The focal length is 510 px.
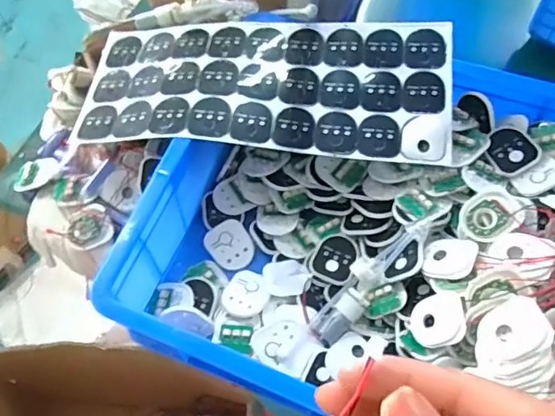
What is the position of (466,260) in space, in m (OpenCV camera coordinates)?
(0.188, 0.053, 0.510)

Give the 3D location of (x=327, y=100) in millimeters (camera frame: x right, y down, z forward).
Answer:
(56, -122, 583)

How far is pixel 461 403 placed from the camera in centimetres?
16.7

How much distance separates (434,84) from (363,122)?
0.09 meters

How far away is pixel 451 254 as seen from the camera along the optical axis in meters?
0.52

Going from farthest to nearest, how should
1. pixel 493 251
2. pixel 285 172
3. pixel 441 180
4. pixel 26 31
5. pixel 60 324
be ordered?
pixel 26 31 > pixel 60 324 > pixel 285 172 > pixel 441 180 > pixel 493 251

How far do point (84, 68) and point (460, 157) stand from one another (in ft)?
1.61

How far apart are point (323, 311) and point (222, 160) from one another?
8.92 inches

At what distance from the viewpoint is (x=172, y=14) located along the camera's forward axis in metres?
0.66

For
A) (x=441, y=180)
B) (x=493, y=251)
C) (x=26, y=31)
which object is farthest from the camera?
(x=26, y=31)

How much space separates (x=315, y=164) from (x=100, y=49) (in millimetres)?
318

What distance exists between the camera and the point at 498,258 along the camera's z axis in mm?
495

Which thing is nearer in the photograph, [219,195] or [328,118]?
[328,118]

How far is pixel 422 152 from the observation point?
0.54 metres

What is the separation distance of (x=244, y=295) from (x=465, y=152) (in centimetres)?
29.1

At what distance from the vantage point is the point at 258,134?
562mm

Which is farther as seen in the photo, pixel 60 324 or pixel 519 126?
pixel 60 324

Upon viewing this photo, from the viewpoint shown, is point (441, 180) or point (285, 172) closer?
point (441, 180)

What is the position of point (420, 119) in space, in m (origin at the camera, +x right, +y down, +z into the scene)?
(0.156, -0.096, 0.558)

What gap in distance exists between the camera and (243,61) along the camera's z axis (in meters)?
0.61

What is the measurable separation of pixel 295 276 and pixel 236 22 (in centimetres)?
32.0

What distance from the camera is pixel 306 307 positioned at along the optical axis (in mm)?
566

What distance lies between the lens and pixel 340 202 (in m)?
0.62
